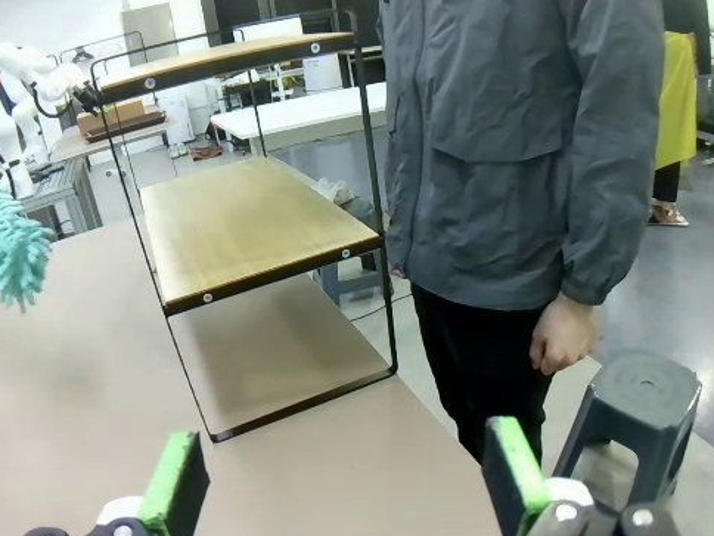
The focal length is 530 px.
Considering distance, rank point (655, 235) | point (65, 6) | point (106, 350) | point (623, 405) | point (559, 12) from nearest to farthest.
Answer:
1. point (559, 12)
2. point (106, 350)
3. point (623, 405)
4. point (655, 235)
5. point (65, 6)

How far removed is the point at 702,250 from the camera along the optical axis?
228.8 cm

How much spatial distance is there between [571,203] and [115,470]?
56.2cm

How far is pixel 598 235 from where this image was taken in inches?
21.43

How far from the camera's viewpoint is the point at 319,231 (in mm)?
509

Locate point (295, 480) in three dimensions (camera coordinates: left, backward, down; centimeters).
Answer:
(5.2, -43.9, 18.7)

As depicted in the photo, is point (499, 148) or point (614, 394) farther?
point (614, 394)

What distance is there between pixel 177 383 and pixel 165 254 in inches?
6.54

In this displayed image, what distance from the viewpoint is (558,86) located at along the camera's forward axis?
0.539m

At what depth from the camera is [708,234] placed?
7.965 ft

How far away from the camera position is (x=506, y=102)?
1.823ft

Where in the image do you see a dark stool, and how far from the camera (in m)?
[629, 405], 0.997 m

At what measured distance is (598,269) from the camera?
562 millimetres

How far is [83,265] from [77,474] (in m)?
0.575

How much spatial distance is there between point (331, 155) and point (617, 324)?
2.168 metres

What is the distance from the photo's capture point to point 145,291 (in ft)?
2.623

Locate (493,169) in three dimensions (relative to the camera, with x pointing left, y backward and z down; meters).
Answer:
(-0.161, -0.604, -0.116)

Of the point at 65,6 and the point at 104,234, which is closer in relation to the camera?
the point at 104,234
